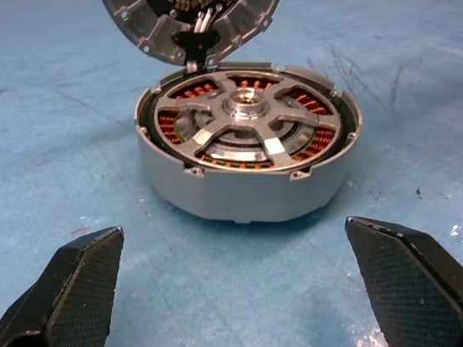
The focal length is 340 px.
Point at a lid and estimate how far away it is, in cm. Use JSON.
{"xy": [182, 21], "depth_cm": 15.3}
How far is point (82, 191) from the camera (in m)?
0.154
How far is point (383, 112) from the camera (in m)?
0.201
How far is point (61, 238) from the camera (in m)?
0.135
